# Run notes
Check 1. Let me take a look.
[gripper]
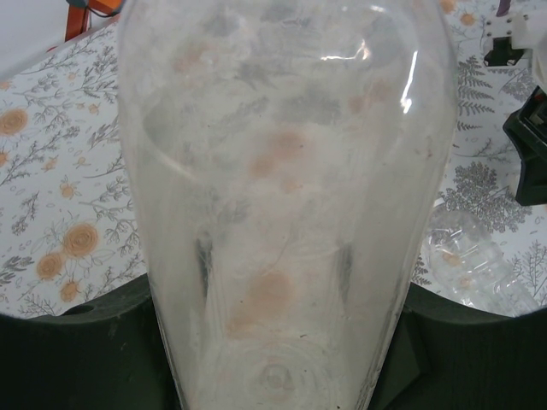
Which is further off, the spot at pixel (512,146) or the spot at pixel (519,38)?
I think the spot at pixel (512,146).
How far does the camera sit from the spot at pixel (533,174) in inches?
It's 12.4 inches away.
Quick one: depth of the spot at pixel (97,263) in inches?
Roughly 14.4 inches from the viewpoint.
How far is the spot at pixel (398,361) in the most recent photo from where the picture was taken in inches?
2.7 inches from the camera.
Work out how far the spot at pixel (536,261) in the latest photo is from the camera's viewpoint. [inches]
The depth is 13.6 inches.
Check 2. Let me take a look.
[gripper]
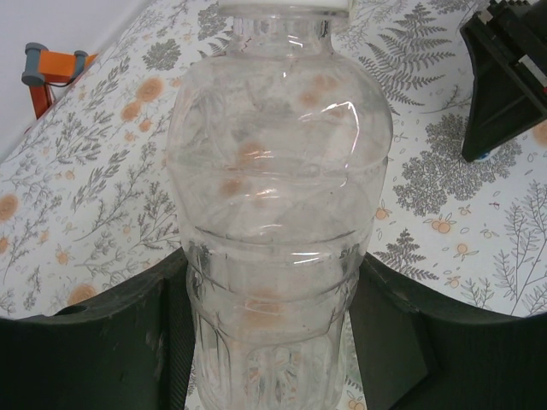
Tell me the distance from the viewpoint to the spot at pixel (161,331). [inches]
That's 3.7 inches.
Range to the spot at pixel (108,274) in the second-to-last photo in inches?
Maybe 14.2 inches.
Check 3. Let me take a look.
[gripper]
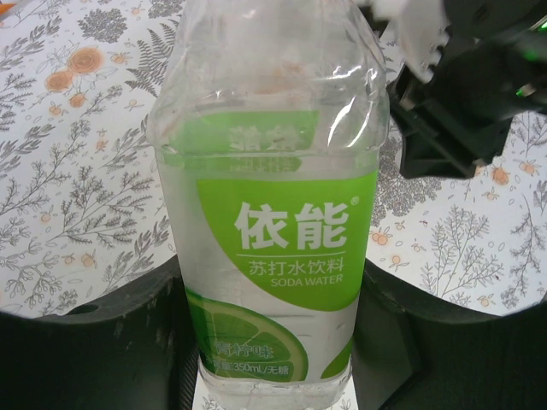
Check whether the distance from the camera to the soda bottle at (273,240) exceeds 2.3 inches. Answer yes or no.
Yes.
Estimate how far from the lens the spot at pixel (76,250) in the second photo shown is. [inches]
It's about 16.5 inches away.
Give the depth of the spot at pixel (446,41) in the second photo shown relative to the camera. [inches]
The camera is 15.1 inches from the spot at pixel (446,41) in the second photo shown.
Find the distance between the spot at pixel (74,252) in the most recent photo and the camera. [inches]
The depth is 13.3 inches.
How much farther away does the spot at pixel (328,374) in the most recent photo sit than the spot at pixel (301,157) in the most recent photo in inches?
Looks like 1.4 inches.
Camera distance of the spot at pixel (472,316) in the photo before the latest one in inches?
It's roughly 2.7 inches from the lens.
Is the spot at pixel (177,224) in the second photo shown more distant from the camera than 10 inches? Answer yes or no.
Yes.
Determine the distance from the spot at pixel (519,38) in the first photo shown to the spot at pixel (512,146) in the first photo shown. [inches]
roughly 6.9 inches
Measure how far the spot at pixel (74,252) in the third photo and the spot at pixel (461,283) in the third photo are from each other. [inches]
Straight line: 15.6 inches.
